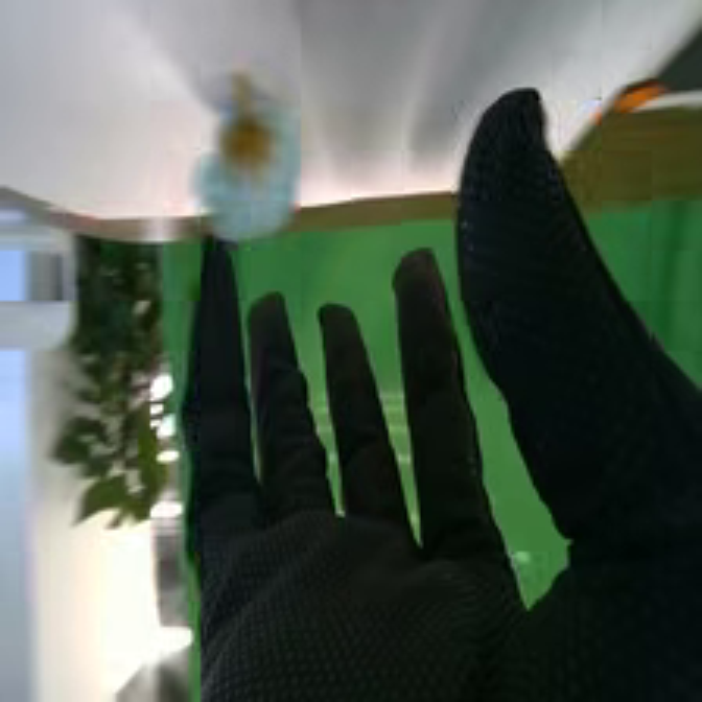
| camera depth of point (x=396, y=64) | 11 cm |
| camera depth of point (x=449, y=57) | 11 cm |
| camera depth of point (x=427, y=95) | 12 cm |
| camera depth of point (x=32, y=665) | 233 cm |
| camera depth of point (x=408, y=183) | 19 cm |
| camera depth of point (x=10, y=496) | 218 cm |
